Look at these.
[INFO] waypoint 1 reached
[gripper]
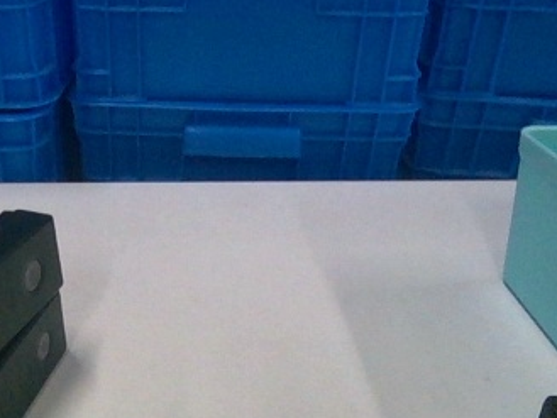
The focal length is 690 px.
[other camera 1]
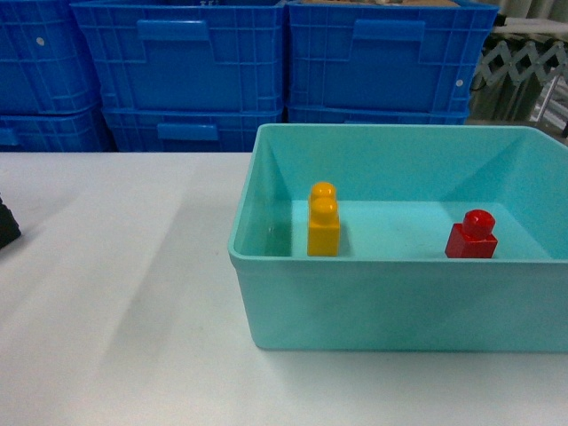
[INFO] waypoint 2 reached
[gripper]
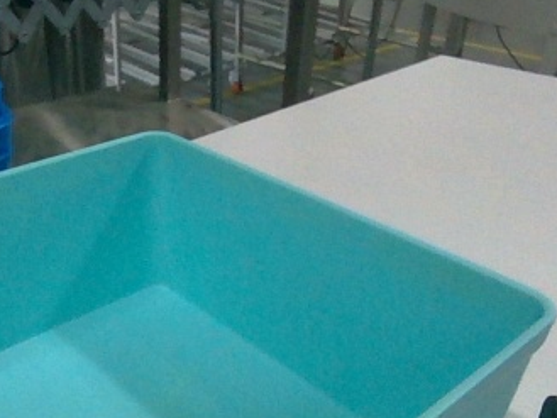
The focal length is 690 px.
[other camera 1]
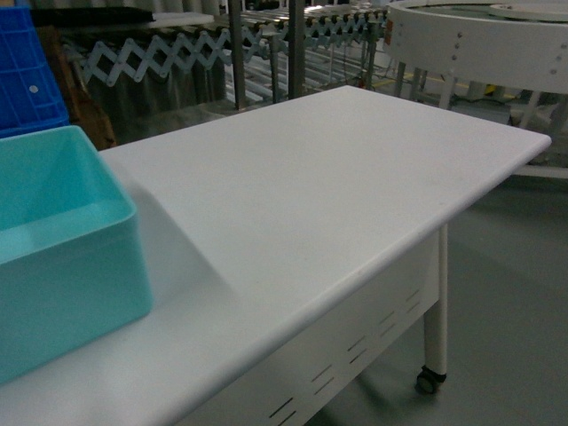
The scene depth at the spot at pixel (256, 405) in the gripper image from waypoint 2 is 33 centimeters.
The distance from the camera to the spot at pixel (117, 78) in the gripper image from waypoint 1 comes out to 58 centimeters.
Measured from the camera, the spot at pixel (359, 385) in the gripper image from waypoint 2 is 32 centimeters away.
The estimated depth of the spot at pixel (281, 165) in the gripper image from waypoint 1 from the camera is 62 centimeters.
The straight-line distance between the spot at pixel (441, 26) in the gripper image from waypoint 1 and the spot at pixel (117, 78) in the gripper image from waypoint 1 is 29 centimeters.
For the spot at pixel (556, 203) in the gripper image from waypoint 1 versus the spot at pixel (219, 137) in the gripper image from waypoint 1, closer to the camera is the spot at pixel (556, 203) in the gripper image from waypoint 1.
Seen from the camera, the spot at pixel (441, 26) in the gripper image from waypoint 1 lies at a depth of 63 centimeters.
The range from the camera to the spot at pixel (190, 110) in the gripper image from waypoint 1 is 59 centimeters.
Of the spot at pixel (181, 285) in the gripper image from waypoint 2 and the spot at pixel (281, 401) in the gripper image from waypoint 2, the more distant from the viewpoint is the spot at pixel (181, 285) in the gripper image from waypoint 2.
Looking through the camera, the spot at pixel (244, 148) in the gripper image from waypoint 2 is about 66 centimeters away.
